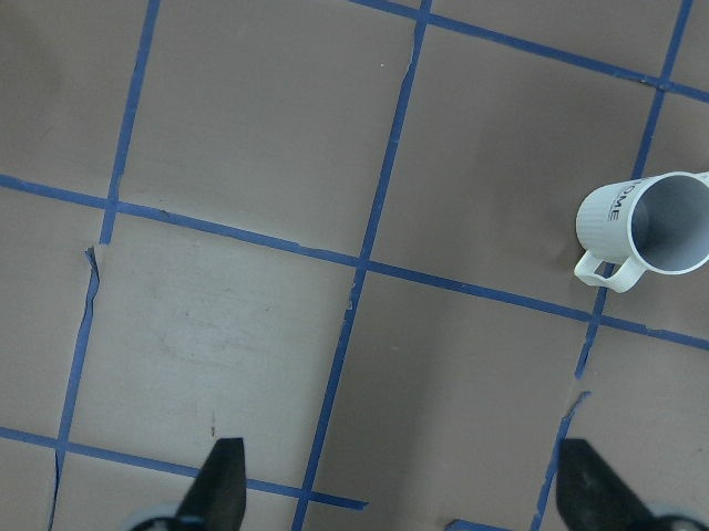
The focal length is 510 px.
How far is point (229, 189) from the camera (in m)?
0.481
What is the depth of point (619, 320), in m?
0.516
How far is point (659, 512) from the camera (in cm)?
53.8
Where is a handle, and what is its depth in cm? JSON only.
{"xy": [624, 279], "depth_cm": 42.5}
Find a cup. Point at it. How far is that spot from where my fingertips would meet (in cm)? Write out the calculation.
Where the fingertips would meet: pixel (397, 451), depth ~ 16.0 cm
Cup: pixel (644, 226), depth ~ 50.4 cm
Forward = object depth - fingertip depth = 50.4 - 16.0 = 34.4 cm
Right of the fingertips ~ 26.9 cm
Down from the fingertips ~ -9.6 cm
Total distance = sqrt(forward**2 + right**2 + down**2) = sqrt(34.4**2 + 26.9**2 + (-9.6)**2) = 44.7 cm
